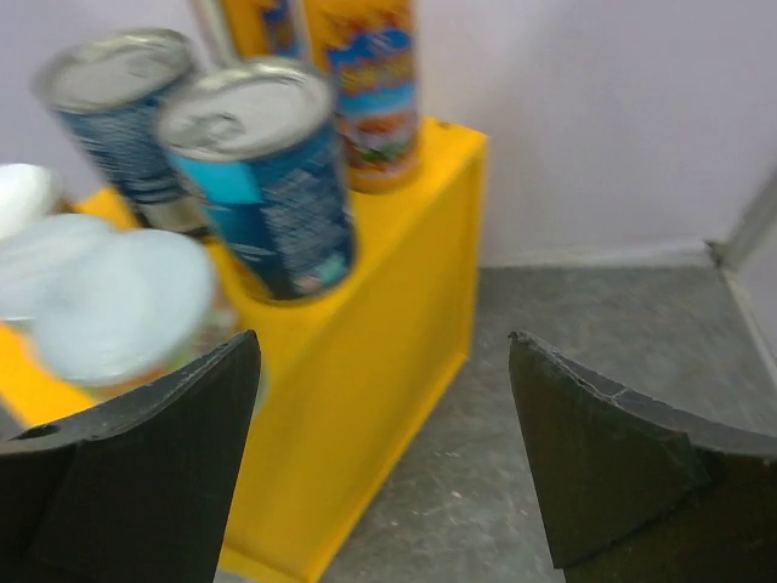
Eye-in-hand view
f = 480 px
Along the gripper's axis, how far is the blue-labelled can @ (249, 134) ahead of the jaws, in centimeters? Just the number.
10.8
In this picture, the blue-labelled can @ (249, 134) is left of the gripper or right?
left
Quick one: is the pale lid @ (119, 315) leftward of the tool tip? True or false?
true
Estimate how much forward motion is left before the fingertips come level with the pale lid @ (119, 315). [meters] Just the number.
0.028
